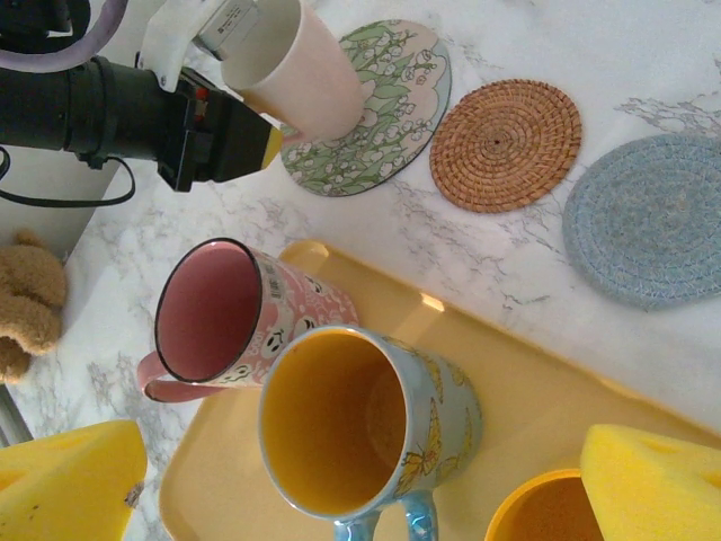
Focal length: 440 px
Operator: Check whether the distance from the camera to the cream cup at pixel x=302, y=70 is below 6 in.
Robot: no
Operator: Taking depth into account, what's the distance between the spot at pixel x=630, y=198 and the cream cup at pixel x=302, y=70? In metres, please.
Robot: 0.230 m
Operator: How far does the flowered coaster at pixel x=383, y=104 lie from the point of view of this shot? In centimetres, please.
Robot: Depth: 39.1 cm.
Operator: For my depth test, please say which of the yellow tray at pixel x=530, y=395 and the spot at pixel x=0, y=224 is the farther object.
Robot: That would be the spot at pixel x=0, y=224.
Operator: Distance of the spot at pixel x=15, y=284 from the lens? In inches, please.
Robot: Somewhere near 20.8 in.
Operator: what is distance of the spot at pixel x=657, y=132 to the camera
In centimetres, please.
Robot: That's 27.6 cm.
